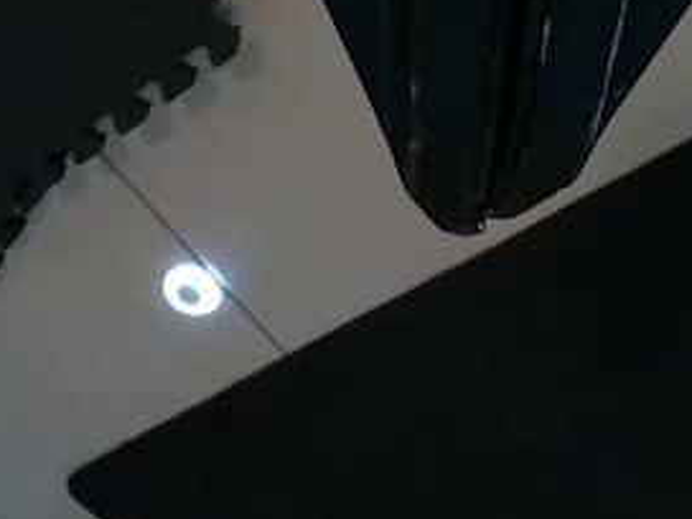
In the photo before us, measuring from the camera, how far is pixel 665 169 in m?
0.772

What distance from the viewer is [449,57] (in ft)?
0.262

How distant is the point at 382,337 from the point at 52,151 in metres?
0.322

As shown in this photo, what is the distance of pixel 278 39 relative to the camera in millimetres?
798

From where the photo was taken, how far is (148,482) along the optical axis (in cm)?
106.5

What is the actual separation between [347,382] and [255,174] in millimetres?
217

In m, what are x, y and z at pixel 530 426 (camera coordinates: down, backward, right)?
(0.153, -0.920, 0.170)

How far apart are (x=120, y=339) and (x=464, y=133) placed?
36.19 inches

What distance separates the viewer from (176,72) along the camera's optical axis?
31.68 inches

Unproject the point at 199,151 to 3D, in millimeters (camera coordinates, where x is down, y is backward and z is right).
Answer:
(-91, -859, -122)

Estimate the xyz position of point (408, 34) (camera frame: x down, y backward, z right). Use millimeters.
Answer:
(-17, -78, 5)

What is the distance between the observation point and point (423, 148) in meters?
0.090

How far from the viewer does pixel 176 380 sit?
38.91 inches

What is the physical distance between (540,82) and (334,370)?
86.3 centimetres

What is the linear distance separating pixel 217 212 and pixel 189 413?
0.758 ft

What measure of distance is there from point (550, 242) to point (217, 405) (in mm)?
371

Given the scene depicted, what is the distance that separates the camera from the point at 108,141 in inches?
34.12

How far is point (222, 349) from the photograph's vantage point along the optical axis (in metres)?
0.958
